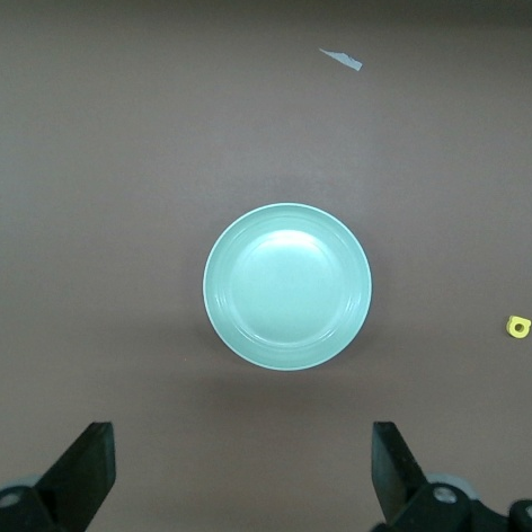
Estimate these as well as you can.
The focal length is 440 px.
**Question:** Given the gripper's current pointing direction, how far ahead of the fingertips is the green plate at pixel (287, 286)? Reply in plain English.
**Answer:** The axial distance from the jaws to the green plate at pixel (287, 286) is 37.1 cm.

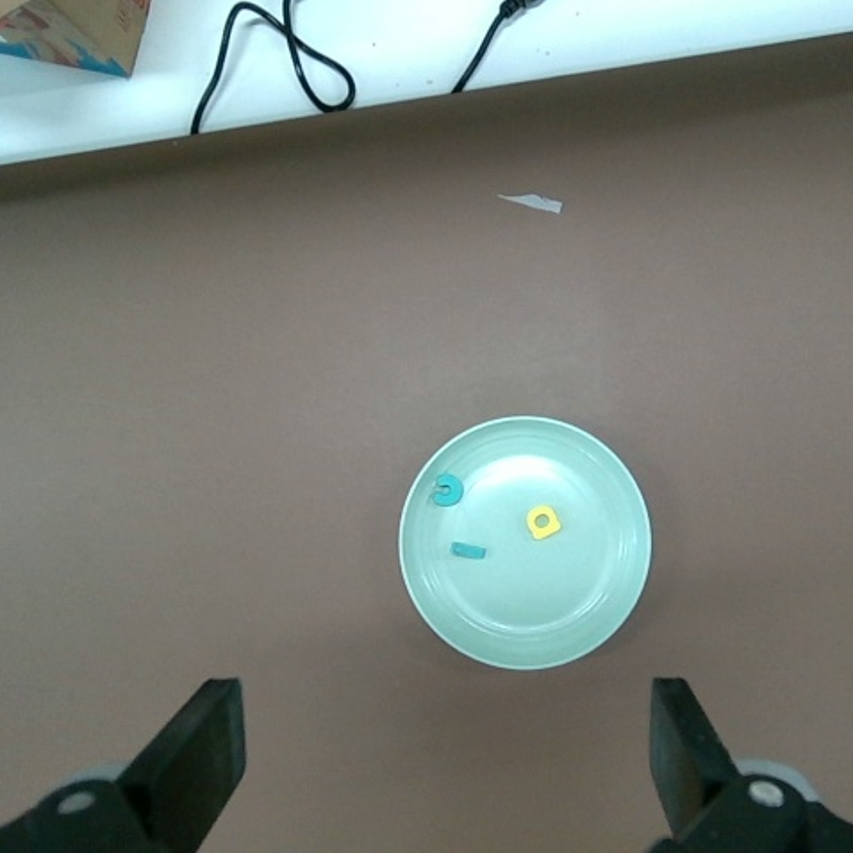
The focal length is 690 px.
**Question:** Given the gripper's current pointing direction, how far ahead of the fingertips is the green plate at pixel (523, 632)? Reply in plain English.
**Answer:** The axial distance from the jaws to the green plate at pixel (523, 632) is 37.9 cm.

